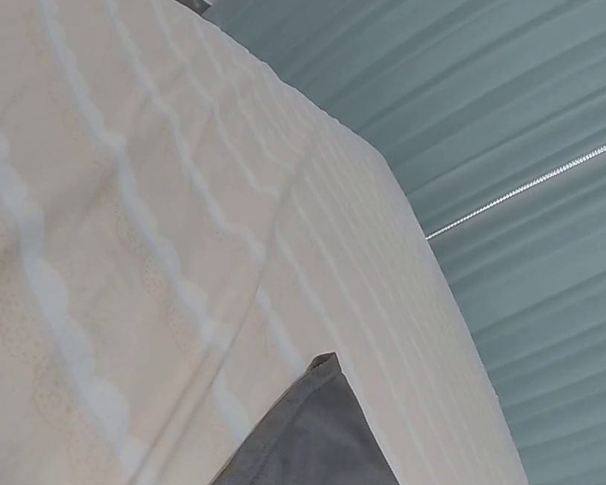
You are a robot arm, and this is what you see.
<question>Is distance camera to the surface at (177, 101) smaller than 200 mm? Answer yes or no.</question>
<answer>no</answer>
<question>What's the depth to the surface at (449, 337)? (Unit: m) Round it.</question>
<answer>0.79 m</answer>
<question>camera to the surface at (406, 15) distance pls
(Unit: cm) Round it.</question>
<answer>163 cm</answer>
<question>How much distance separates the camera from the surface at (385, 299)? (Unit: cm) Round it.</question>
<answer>51 cm</answer>
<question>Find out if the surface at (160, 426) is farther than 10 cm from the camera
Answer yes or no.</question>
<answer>yes</answer>
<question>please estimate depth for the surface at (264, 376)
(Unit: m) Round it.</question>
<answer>0.23 m</answer>
